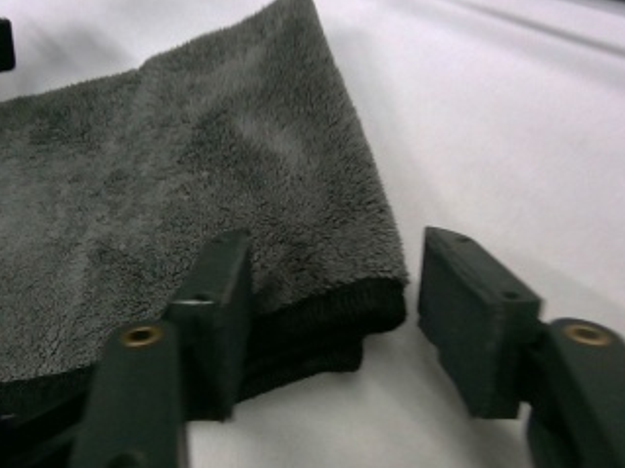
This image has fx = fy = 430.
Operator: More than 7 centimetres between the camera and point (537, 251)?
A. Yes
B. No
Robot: A
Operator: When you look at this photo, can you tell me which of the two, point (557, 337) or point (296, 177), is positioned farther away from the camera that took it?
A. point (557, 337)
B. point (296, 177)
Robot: B
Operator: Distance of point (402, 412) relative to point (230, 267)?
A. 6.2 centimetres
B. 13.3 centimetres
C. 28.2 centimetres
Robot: A
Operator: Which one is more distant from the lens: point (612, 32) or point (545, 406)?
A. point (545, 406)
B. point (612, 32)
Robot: B
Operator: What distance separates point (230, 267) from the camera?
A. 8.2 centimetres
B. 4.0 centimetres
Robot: A
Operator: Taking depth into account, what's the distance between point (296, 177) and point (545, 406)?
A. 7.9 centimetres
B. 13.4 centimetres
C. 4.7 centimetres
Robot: A
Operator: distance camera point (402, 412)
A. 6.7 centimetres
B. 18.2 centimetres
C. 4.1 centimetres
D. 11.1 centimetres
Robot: D
